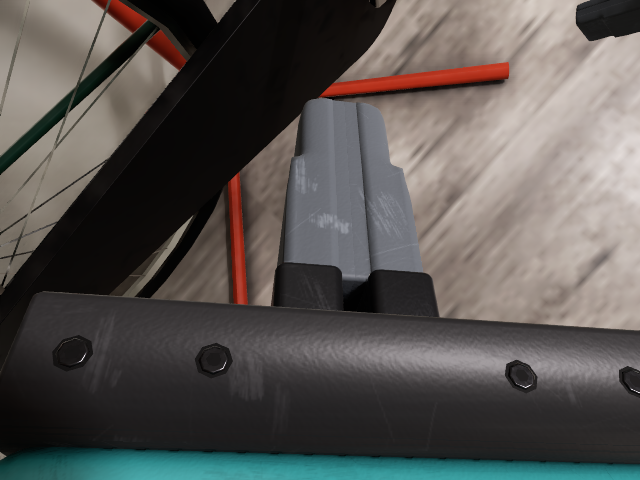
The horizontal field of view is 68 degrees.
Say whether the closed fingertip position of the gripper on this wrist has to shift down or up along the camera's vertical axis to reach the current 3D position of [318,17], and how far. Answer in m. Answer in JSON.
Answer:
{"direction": "up", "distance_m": 0.173}

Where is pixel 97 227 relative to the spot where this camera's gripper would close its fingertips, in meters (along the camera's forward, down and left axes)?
(0.253, 0.012, 0.183)

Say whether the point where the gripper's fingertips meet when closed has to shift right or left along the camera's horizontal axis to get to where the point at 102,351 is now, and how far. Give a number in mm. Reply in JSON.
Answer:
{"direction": "left", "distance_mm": 31}

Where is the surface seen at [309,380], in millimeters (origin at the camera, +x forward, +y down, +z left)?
(63, 19, 1)

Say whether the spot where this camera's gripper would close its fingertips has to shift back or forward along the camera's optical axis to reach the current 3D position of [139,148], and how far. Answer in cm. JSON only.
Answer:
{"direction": "forward", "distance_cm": 22.5}

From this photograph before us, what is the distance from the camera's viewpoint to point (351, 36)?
0.486 m

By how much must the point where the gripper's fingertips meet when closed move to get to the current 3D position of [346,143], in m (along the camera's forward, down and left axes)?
(-0.025, 0.001, -0.003)

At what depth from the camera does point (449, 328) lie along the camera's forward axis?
2.78 inches

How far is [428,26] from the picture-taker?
1.045 meters

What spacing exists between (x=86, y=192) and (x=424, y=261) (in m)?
0.773

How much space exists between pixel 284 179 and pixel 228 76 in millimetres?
723

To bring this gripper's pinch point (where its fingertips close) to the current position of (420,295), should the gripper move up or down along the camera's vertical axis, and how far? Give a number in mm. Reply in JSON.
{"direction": "down", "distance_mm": 32}

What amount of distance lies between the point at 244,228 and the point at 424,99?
501 millimetres

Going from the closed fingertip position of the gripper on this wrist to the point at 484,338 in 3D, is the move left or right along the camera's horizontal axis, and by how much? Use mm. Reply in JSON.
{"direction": "right", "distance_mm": 21}

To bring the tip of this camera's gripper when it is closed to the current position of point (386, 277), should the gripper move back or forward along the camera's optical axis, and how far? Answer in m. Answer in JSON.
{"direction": "back", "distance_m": 0.048}

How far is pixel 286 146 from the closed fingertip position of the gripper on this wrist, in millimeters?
994

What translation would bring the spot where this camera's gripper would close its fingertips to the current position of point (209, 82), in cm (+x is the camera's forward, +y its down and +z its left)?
(23.2, -9.8, 8.8)

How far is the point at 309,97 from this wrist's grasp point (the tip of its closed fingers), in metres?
0.404

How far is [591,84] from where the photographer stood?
3.161 feet

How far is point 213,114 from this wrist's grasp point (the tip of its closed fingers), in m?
0.293
